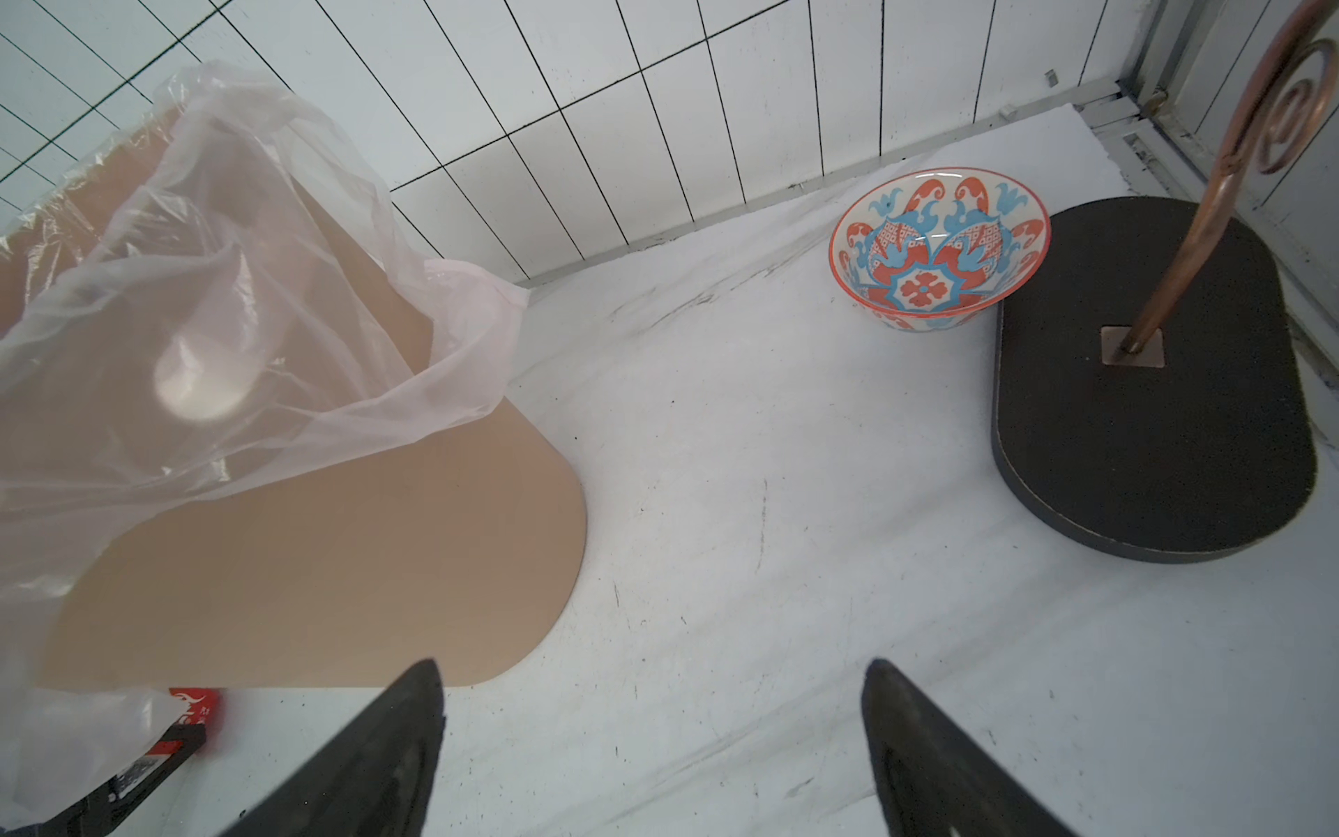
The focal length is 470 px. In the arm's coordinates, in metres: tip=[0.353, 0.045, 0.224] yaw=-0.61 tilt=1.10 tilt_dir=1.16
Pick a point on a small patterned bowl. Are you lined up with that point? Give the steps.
Small patterned bowl: pixel (927, 254)
Going straight down, the gripper lands at: (793, 734)
Gap right in the image ≈ 0.148 m
Gap up in the image ≈ 0.286 m
Image right, in the arm's axes = (cos(yaw), sin(yaw)) = (cos(-0.61), sin(-0.61)) = (0.820, -0.573)
Image up, in the arm's axes = (-sin(yaw), cos(yaw)) = (0.573, 0.820)
Move = gap right × image right + gap up × image up = 0.148 × (0.820, -0.573) + 0.286 × (0.573, 0.820) = (0.285, 0.150) m
Target = tip + move = (0.353, 0.045) + (0.285, 0.150) = (0.638, 0.195) m
Length of the move = √(0.285² + 0.150²) = 0.322 m
Lined up (within 0.02 m)? 0.322 ≥ 0.02, so no
